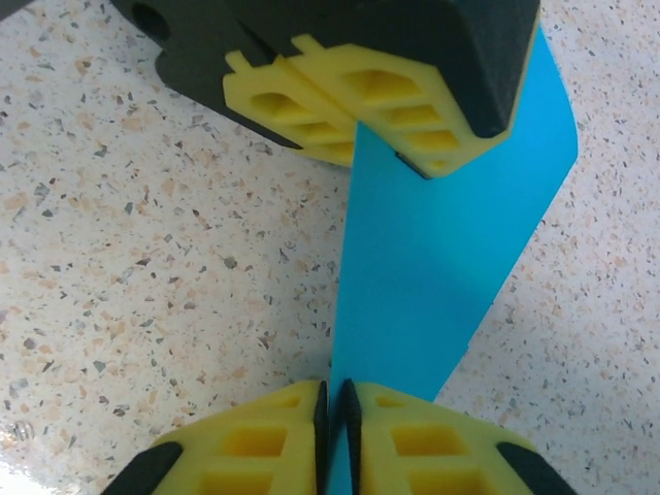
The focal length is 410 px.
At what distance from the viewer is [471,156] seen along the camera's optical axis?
8.6 cm

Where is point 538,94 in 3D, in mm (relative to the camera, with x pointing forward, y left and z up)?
(154, -80, 61)

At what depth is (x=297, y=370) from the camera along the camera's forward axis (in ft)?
0.383

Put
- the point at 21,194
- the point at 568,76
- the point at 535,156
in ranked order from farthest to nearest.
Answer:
the point at 568,76, the point at 535,156, the point at 21,194

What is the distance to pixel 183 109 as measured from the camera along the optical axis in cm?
11.8

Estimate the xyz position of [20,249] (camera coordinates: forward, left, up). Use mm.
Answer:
(100, 78, 1)

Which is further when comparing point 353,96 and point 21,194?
point 21,194

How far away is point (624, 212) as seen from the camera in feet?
0.560

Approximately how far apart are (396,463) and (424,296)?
71 mm

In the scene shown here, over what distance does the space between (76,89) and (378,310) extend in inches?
4.10

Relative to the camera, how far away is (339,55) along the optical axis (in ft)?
0.175

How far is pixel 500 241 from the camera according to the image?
0.143 metres

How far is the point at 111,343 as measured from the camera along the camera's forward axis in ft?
0.337

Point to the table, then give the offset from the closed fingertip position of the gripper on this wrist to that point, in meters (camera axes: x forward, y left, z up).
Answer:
[103, 258], offset (0.013, 0.061, 0.033)

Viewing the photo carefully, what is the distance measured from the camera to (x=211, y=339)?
111 mm

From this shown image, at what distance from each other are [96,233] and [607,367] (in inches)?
7.17

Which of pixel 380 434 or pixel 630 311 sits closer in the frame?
pixel 380 434

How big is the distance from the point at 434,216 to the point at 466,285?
2.8 cm
